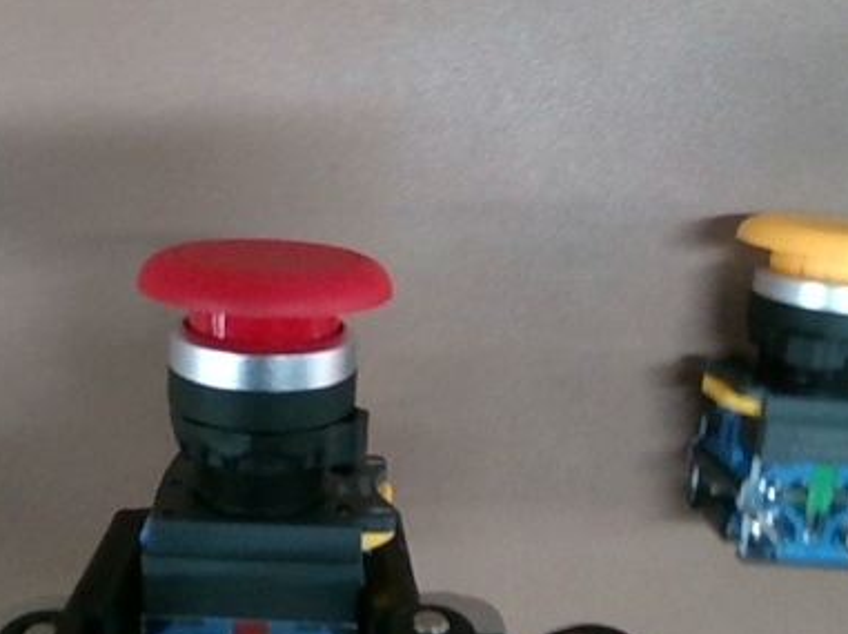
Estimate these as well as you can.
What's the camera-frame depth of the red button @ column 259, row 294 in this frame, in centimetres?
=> The depth is 12.3 centimetres.
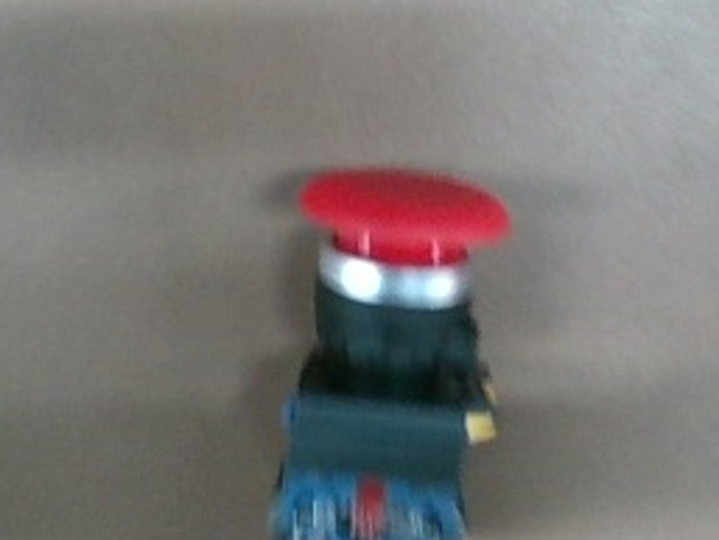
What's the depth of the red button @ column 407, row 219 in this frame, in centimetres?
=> The depth is 19.0 centimetres.
